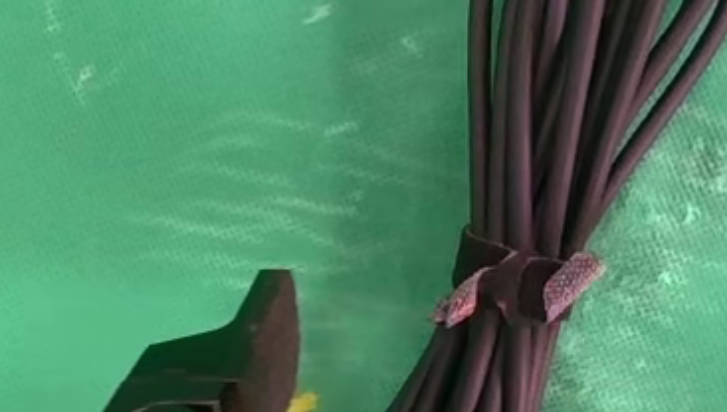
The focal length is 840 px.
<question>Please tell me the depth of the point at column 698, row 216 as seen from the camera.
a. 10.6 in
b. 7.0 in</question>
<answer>b. 7.0 in</answer>
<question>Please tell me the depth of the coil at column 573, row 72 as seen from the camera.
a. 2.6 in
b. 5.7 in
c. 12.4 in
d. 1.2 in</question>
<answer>b. 5.7 in</answer>
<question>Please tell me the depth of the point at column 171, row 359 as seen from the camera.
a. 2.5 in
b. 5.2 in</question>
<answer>b. 5.2 in</answer>
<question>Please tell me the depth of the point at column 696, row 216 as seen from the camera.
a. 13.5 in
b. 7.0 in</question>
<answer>b. 7.0 in</answer>
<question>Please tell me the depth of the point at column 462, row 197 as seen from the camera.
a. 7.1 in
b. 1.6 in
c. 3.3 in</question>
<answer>a. 7.1 in</answer>
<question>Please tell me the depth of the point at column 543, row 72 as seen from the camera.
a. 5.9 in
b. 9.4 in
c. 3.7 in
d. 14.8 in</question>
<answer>a. 5.9 in</answer>
